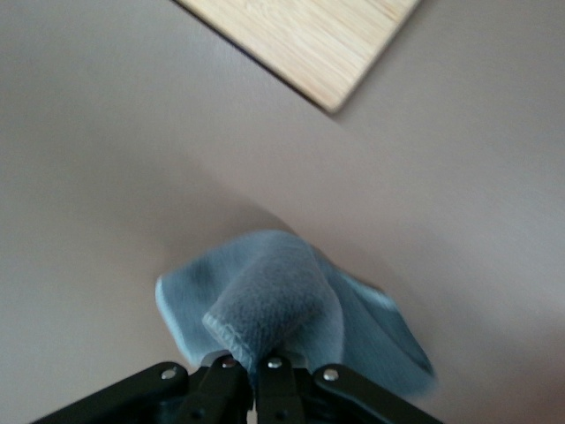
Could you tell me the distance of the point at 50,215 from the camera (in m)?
0.235

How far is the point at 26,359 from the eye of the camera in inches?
10.23

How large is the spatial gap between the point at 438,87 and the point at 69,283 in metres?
0.274

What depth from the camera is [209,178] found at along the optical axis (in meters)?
0.215

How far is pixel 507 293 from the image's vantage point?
0.665 feet

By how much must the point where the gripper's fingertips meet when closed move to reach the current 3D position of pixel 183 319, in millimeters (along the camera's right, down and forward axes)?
(-50, 4, 41)

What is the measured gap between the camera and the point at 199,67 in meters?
0.204

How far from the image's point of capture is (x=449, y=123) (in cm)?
19.0

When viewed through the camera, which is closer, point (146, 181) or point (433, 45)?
point (433, 45)

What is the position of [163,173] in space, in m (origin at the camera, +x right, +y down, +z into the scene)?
(-0.077, -0.026, 0.218)

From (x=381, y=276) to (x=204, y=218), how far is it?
118 mm

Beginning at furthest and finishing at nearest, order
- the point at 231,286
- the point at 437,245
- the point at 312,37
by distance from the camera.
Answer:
the point at 437,245 → the point at 312,37 → the point at 231,286

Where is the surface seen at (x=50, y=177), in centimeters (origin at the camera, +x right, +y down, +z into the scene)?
(-15.9, -2.4, 23.0)

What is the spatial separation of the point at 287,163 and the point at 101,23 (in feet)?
0.467

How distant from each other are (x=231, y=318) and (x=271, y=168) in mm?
108

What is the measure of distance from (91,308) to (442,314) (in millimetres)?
239

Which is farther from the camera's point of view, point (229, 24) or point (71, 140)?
point (71, 140)

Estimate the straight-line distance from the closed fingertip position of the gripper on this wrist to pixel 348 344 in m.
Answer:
0.069

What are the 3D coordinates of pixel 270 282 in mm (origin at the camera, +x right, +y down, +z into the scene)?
(-6, 28, 140)

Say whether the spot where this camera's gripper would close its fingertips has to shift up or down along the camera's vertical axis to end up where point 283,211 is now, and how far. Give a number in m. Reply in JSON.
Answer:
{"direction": "up", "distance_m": 0.061}

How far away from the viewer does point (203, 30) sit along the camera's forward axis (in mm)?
199

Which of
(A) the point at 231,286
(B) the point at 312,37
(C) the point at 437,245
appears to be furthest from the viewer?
(C) the point at 437,245

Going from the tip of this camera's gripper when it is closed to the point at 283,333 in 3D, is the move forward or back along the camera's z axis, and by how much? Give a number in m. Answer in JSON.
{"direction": "back", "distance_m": 0.033}

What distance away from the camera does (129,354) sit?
9.69 inches

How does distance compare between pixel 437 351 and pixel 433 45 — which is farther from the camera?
pixel 437 351

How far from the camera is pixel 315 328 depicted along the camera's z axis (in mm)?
145

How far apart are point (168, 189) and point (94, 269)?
82mm
